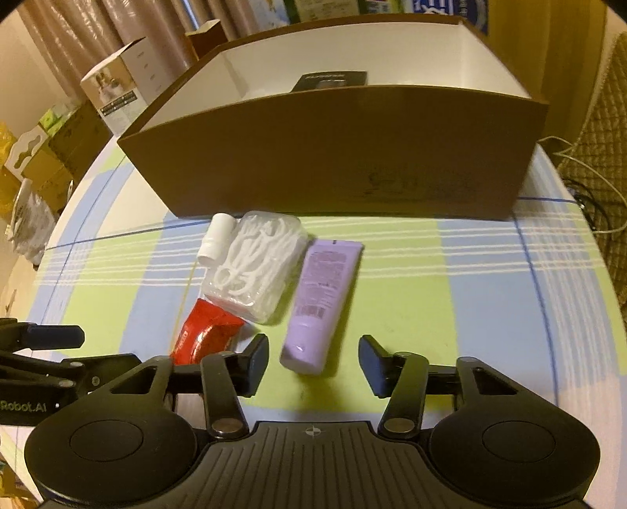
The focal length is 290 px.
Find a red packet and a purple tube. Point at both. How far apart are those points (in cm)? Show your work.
Red packet: pixel (207, 329), depth ~ 19.4 cm
Purple tube: pixel (329, 266), depth ~ 21.6 cm
Difference across the image ~ 9.7 cm
Depth difference = 21.6 - 19.4 = 2.2 cm
Total distance = sqrt(difference across the image**2 + depth difference**2) = sqrt(9.7**2 + 2.2**2) = 9.9 cm
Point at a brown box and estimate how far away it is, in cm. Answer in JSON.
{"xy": [443, 128], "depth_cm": 15.6}
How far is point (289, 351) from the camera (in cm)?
17.3
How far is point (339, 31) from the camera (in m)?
0.284
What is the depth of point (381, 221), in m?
0.244
